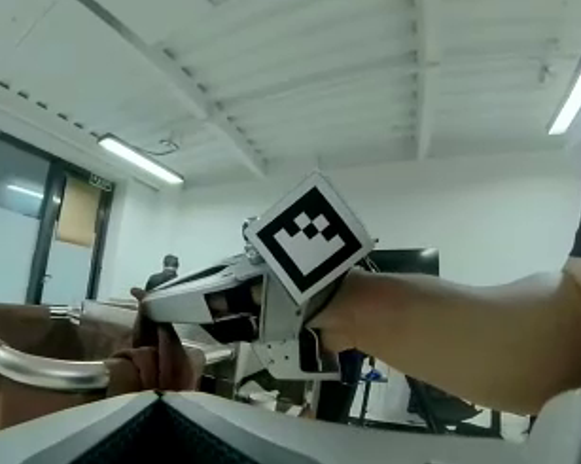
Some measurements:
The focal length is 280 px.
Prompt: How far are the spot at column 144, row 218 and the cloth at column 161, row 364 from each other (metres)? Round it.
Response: roughly 4.03 metres

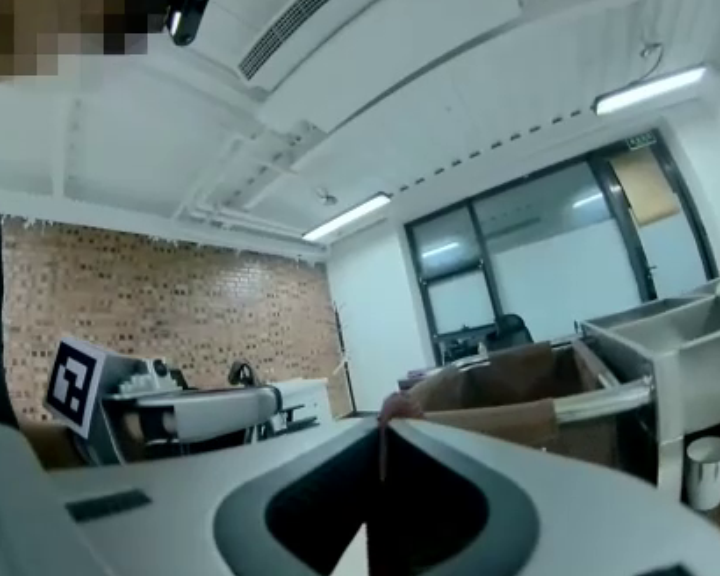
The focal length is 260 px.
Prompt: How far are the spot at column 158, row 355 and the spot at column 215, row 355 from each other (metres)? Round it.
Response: roughly 0.58 metres

